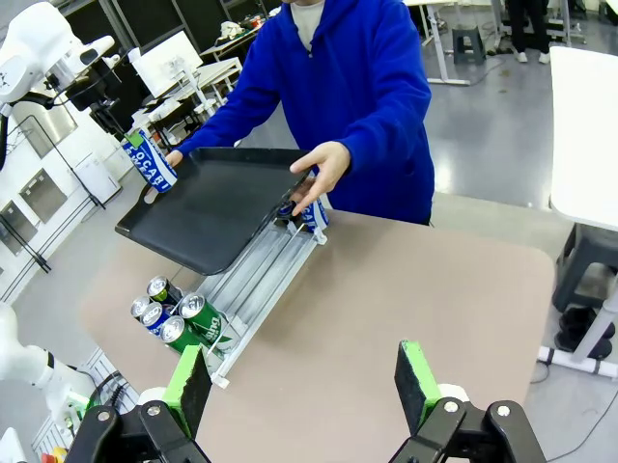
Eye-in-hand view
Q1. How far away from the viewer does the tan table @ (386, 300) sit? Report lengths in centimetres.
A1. It's about 61.4 centimetres away.

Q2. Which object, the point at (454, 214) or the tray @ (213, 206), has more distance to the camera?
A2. The point at (454, 214) is the farther one.

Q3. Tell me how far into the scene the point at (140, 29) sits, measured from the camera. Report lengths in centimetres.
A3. About 373.8 centimetres.

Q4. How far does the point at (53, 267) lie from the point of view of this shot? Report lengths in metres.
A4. The point at (53, 267) sits about 3.278 metres away.

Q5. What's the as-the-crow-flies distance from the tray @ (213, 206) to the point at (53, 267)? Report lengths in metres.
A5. That's roughly 3.845 metres.

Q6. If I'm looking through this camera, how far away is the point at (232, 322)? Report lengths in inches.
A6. Depth: 27.1 inches.

